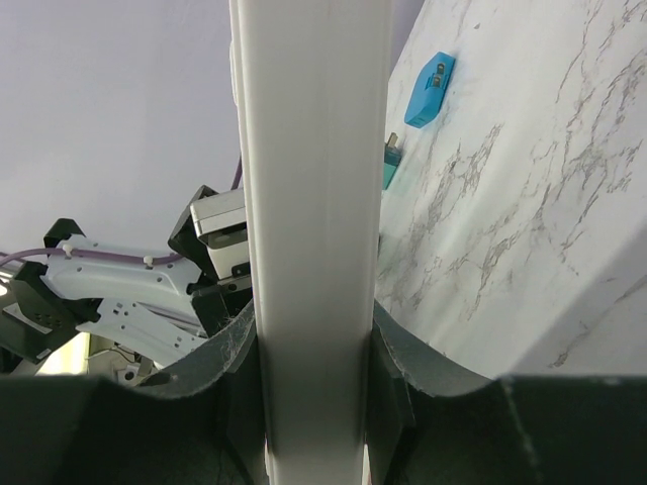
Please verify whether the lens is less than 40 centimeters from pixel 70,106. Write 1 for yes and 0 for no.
0
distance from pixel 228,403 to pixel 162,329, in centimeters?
54.9 centimeters
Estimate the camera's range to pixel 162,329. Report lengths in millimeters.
570 millimeters
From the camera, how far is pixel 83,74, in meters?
0.701 meters
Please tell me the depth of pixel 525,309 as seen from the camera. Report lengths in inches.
7.0 inches
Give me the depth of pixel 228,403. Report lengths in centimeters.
7.3 centimeters
